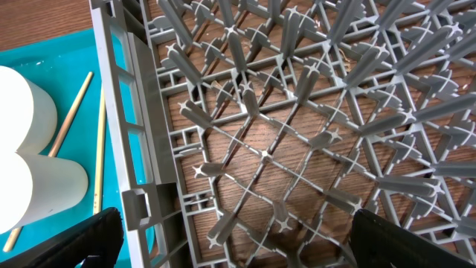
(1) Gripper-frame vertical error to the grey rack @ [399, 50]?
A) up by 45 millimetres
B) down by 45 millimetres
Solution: A
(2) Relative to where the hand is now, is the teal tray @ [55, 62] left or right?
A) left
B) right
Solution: A
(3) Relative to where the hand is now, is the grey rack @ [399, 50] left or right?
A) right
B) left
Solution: A
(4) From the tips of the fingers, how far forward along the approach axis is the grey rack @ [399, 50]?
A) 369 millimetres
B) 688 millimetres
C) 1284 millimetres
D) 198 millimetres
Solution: D
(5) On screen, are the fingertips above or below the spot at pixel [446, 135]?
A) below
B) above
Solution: A
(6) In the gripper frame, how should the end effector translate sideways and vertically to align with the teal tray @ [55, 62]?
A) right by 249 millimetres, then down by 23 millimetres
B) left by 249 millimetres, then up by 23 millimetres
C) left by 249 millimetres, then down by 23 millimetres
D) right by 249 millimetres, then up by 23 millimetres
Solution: B
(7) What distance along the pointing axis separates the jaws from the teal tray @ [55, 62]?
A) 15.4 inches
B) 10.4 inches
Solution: B
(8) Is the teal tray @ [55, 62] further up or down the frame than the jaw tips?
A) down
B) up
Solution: B
